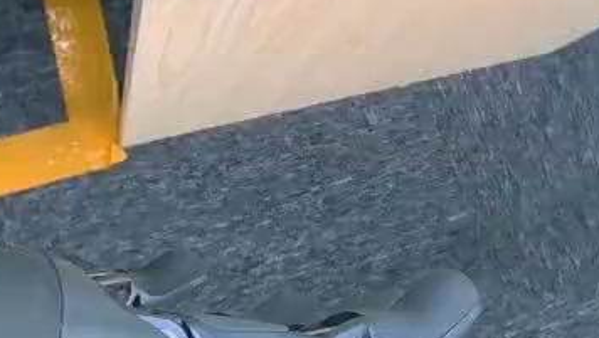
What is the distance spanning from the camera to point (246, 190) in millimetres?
843

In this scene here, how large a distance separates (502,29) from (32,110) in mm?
510

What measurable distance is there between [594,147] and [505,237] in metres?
0.177

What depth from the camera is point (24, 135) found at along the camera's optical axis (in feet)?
2.614

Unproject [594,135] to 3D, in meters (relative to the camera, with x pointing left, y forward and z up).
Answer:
(-0.383, 0.950, 0.045)

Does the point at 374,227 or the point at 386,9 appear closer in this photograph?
the point at 386,9

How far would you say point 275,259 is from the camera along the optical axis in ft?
2.761

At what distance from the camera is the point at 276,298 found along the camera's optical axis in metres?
0.836

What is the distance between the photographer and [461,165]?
904 mm

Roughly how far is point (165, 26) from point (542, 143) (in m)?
0.626

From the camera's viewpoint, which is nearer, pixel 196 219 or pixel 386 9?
pixel 386 9

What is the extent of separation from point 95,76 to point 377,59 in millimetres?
330

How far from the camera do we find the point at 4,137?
792 mm

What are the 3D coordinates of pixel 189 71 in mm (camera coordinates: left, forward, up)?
(87, 568, 77)

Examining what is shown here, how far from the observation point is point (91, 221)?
802mm

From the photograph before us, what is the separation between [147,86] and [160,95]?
0.037 meters

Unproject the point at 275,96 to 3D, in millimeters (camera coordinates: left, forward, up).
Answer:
(26, 761, 77)

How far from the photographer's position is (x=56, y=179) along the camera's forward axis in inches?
31.48

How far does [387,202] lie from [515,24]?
27.0cm

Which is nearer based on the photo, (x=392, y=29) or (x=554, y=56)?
(x=392, y=29)

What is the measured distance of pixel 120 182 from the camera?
32.05 inches
